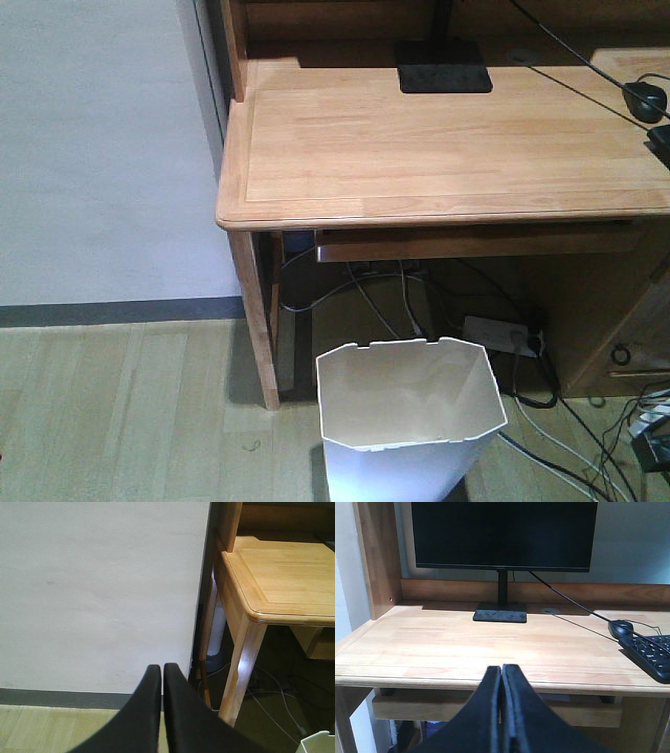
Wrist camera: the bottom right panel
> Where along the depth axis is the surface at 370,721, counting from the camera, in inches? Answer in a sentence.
Measured from the camera, the surface at 370,721 is 37.6 inches away.
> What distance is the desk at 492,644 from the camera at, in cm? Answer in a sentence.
In this image, the depth of the desk at 492,644 is roughly 67.5 centimeters.
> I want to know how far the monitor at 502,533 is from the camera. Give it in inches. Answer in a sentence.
The camera sees the monitor at 502,533 at a depth of 32.1 inches.
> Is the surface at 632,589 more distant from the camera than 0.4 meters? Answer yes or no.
Yes.
